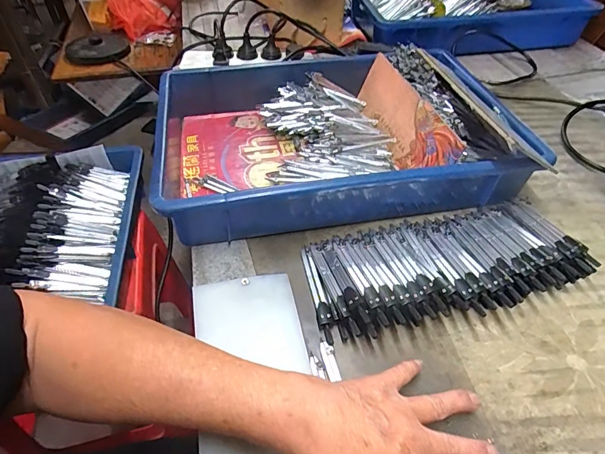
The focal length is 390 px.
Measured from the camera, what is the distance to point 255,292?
1.231 ft

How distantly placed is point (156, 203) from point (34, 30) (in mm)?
2196

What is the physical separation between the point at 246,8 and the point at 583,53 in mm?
662

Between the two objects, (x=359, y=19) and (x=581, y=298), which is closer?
(x=581, y=298)

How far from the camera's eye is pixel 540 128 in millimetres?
571

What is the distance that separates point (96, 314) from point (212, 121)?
0.382 m

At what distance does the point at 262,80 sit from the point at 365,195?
248 mm

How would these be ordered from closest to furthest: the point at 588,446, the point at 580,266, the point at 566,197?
the point at 588,446 < the point at 580,266 < the point at 566,197

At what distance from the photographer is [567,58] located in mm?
711

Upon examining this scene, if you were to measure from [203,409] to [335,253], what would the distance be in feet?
0.663

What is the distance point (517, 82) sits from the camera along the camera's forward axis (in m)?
0.655

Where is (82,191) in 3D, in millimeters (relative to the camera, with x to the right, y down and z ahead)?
(-340, -55, 609)

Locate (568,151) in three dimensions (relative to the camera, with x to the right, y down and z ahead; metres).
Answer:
(0.362, -0.103, 0.536)

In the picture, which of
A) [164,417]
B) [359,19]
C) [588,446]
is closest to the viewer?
[164,417]

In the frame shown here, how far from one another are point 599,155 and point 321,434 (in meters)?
0.536

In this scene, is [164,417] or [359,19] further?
[359,19]

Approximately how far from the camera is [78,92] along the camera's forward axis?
1.580 meters

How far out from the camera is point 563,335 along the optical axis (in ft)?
1.181

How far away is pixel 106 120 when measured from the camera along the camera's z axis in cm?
159.9

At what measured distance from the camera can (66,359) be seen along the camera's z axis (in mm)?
244

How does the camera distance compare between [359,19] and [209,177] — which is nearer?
[209,177]

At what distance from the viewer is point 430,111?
18.14 inches

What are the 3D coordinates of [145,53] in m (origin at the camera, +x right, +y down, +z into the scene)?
(-0.370, -0.409, 0.928)
